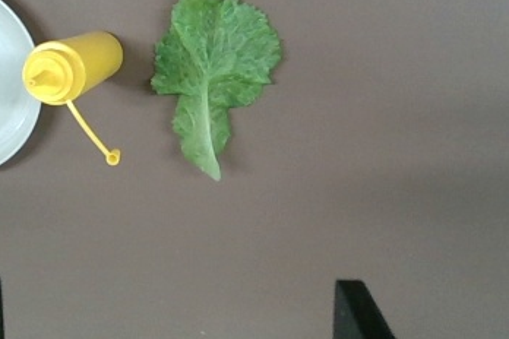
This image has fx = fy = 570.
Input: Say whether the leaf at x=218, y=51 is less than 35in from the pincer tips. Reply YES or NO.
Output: YES.
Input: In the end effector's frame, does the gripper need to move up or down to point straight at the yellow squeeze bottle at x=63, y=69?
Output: Shift up.
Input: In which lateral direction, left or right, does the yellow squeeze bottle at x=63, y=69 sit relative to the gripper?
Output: Left, I think.
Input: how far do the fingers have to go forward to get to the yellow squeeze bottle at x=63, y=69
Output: About 24.9cm.
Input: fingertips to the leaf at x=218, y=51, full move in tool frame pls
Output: Shift 2.1cm to the right, 5.0cm up and 37.2cm forward.
